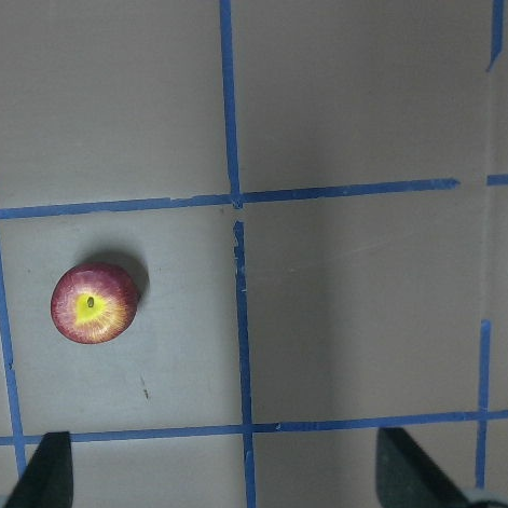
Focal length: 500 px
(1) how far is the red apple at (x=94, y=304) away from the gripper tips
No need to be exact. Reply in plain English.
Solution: Approximately 29 centimeters.
